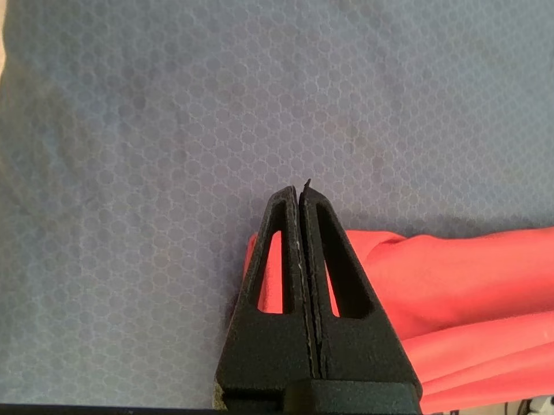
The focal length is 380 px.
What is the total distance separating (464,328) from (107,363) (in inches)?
8.00

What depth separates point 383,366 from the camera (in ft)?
0.24

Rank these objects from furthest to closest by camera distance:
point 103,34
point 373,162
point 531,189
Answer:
point 531,189
point 373,162
point 103,34

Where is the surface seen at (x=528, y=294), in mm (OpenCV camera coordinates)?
(173, 60, 262)

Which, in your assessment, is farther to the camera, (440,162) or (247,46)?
(440,162)

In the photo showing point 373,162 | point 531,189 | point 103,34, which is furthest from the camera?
point 531,189

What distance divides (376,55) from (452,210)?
0.10 m

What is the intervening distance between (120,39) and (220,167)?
7.1 centimetres

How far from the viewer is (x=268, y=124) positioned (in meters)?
0.18

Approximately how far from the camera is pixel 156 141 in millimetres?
168

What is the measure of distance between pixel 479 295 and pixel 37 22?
0.29m

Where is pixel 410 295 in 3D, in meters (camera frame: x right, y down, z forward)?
(0.078, 0.052, 0.224)

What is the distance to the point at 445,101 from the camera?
0.750 ft

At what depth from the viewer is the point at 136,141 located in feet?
0.55

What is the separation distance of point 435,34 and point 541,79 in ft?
0.32

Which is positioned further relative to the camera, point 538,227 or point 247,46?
point 538,227

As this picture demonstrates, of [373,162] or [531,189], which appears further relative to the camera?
[531,189]

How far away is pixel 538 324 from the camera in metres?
0.24

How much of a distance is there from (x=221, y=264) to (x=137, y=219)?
0.145 ft

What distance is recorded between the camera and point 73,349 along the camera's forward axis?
174 mm

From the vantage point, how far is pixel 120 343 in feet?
0.58

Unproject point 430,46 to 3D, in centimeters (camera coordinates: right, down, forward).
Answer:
(8.8, -9.3, 22.1)

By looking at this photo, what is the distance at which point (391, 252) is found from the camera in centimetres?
20.7
